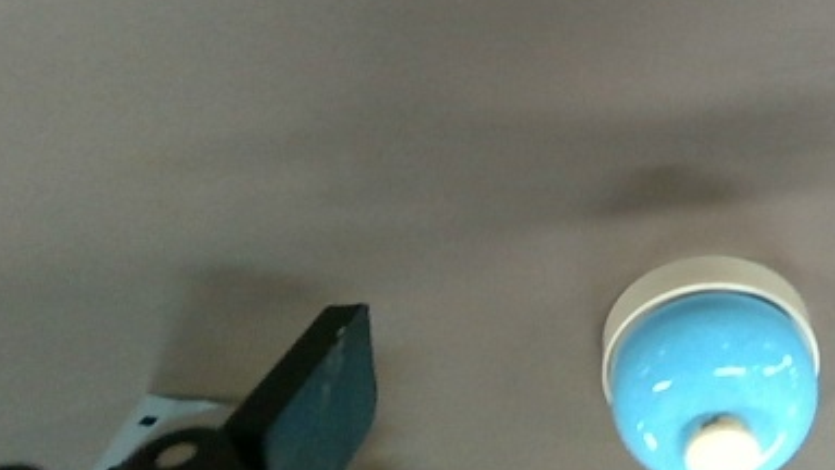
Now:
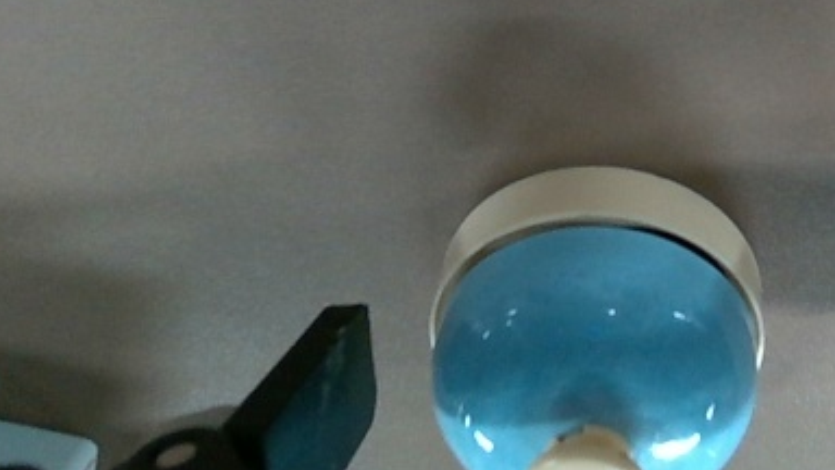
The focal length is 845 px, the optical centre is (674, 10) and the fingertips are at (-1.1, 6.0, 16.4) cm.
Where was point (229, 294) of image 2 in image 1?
[458, 360]
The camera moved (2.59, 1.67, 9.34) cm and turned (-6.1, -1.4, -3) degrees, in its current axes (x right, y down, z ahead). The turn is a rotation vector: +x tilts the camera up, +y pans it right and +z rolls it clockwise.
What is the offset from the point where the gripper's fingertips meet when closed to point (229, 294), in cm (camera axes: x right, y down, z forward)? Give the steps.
Same point in image 1: (458, 360)
Lens distortion: small
Corrected for the turn = (458, 360) rotated by (6.1, 1.4, 3) degrees = (472, 246)
Shift in x = 472 - 229 = 243 px
Pixels from centre = 472 - 674 = -202 px
Depth = (focal length * move right - pixels from centre * move ahead) / shift = (845 * 2.59 - (-202) * 9.34) / 243 = (2188.55 - (-1886.68)) / 243 = 4075.23 / 243 = 16.8 cm
Right of the camera ≈ -9.0 cm
Down from the camera ≈ 5.7 cm
From the fingertips = (right, down, depth) - fingertips = (-9.0, 5.7, 16.8) - (-1.1, 6.0, 16.4) = (-7.9, -0.3, 0.4) cm
Between the fingers? no
